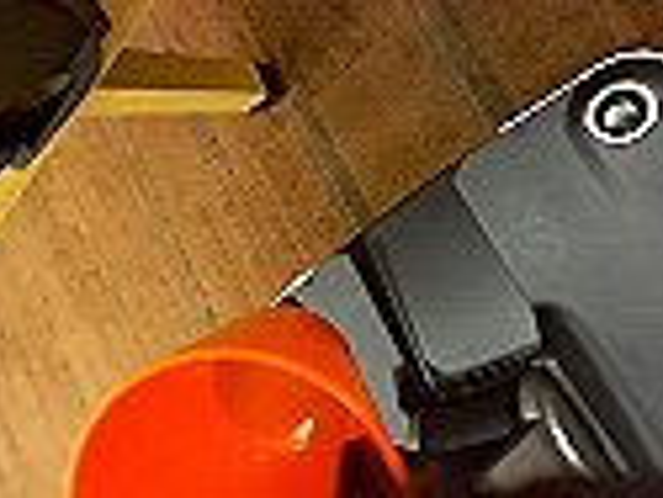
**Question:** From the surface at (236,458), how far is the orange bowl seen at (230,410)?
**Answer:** 1.7 cm

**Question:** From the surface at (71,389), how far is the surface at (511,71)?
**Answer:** 223.1 cm

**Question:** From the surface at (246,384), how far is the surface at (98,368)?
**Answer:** 204.6 cm

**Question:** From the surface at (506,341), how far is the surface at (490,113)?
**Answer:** 41.1 cm

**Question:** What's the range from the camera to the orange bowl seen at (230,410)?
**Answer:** 16.8 cm

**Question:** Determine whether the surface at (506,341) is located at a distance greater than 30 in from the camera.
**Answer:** No

